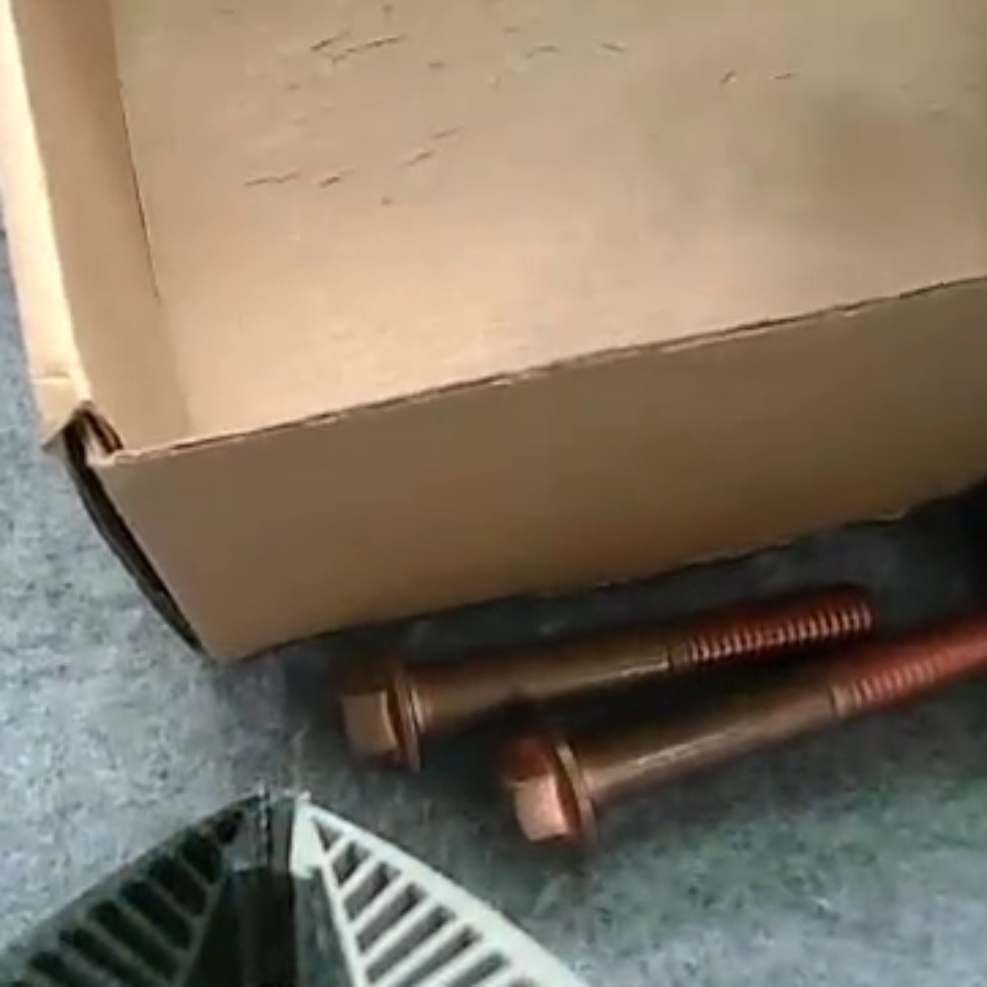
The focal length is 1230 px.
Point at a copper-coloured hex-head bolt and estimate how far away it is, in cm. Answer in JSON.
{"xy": [396, 702], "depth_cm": 14.7}
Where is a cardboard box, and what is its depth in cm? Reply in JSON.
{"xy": [432, 298], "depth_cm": 17.7}
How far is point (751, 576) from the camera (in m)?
0.16
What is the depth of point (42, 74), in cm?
13.2
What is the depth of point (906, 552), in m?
0.16
